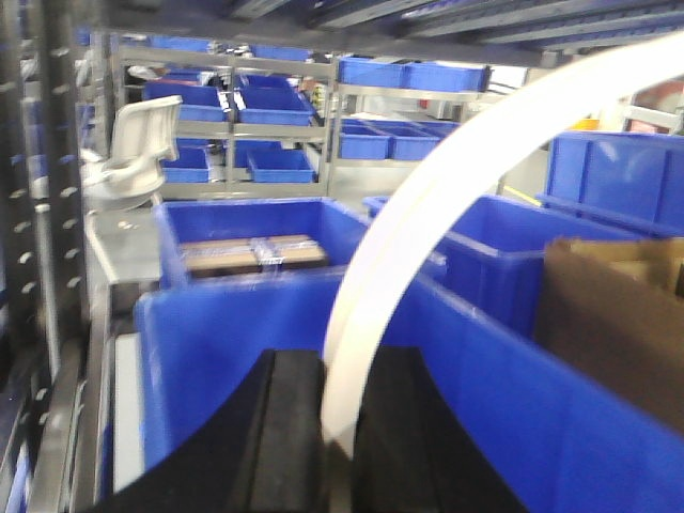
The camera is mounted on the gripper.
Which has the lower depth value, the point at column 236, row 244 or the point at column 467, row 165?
point at column 467, row 165
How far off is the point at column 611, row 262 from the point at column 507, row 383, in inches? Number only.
15.7
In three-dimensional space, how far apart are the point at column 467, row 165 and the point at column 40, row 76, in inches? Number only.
27.3
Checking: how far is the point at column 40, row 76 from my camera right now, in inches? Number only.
25.6
